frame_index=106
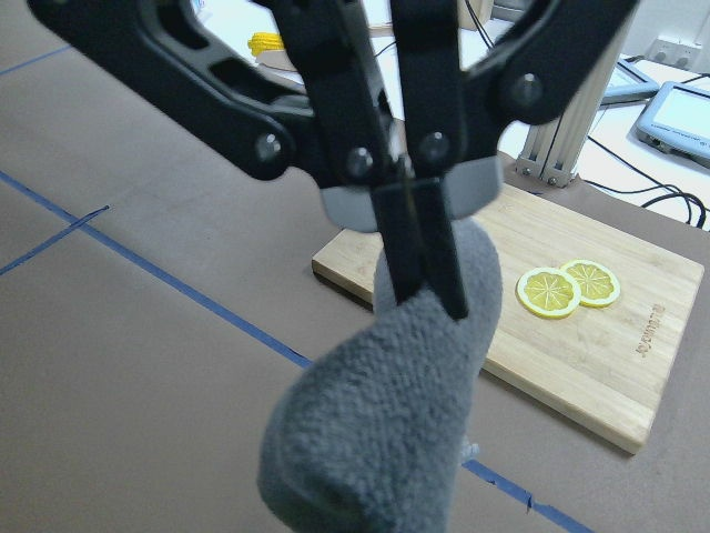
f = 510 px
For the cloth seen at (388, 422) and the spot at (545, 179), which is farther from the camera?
spot at (545, 179)
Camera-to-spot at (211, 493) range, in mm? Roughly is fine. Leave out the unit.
372
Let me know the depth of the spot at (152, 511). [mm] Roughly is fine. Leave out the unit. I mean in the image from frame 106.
363
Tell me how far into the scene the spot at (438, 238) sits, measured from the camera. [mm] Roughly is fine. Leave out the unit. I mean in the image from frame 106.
131
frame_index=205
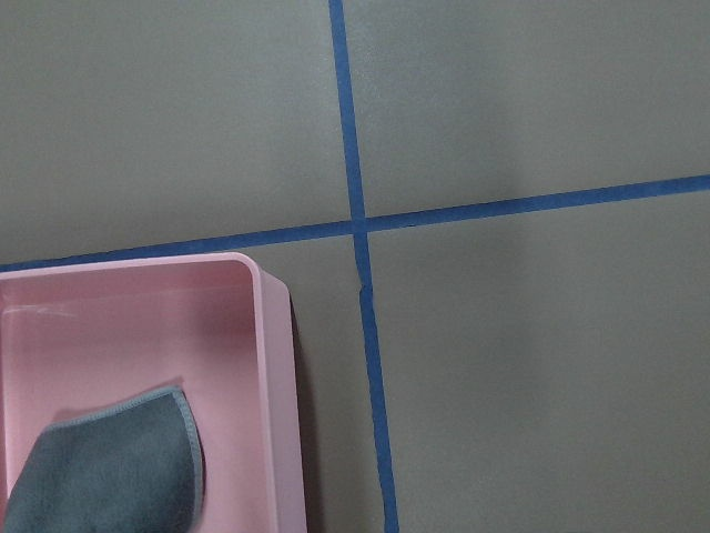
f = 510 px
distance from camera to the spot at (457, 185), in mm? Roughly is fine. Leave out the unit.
363
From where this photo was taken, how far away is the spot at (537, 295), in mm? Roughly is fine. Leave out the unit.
353
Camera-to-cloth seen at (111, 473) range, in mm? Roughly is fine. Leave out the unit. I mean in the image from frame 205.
345
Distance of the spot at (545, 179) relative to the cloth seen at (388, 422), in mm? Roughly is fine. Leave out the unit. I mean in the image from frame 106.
562
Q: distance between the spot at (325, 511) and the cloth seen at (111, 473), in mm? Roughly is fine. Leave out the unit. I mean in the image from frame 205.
147
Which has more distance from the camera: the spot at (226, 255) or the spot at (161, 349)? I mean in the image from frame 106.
spot at (226, 255)
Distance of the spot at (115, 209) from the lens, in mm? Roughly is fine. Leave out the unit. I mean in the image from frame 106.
585
